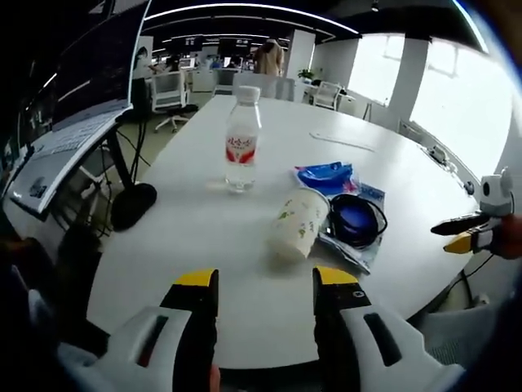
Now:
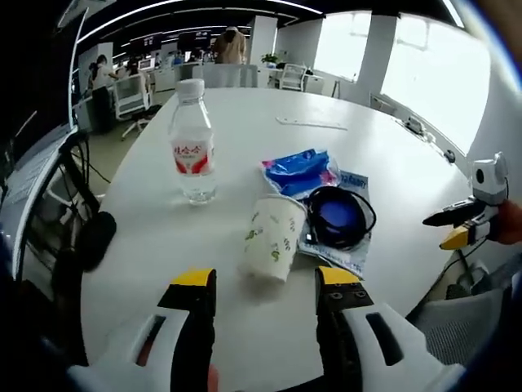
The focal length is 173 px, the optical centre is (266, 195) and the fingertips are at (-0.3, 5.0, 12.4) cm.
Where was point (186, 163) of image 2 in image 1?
[236, 153]
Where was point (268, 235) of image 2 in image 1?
[298, 216]
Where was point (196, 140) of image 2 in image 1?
[248, 135]
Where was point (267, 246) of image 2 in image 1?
[296, 225]
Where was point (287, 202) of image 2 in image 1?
[316, 194]
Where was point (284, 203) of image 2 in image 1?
[313, 195]
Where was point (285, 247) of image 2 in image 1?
[309, 228]
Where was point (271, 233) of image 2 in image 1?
[300, 215]
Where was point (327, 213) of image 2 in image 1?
[346, 214]
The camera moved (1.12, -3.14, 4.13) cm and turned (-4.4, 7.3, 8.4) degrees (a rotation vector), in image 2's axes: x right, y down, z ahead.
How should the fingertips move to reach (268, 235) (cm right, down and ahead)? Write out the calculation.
Same point in image 1: (298, 216)
Lens distortion: small
Corrected for the turn = (298, 216) rotated by (4.4, -7.3, -8.4) degrees = (277, 199)
Disparity in y = 199 - 235 = -36 px
Pixels from centre = 199 - 195 = 4 px
Depth = (focal length * move down - pixels from centre * move ahead) / disparity = (173 * (-3.14) - 4 * 4.13) / (-36) = (-543.22 - 16.52) / (-36) = -559.74 / (-36) = 15.5 cm
Right of the camera = (x - centre x) * depth / focal length = (268 - 266) * 15.5 / 173 = 0.2 cm
Down from the camera = (y - centre y) * depth / focal length = (235 - 195) * 15.5 / 173 = 3.6 cm
From the fingertips = (right, down, depth) - fingertips = (0.2, 3.6, 15.5) - (-0.3, 5.0, 12.4) = (0.5, -1.4, 3.1) cm
Between the fingers? no
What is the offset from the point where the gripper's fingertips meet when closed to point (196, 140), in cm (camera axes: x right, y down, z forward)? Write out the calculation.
Same point in image 1: (248, 135)
Lens distortion: too large to triangulate
Depth ~ 17.0 cm
Right of the camera ~ -7.6 cm
Down from the camera ~ -5.9 cm
From the fingertips = (right, down, depth) - fingertips = (-7.6, -5.9, 17.0) - (-0.3, 5.0, 12.4) = (-7.3, -10.9, 4.6) cm
Between the fingers? no
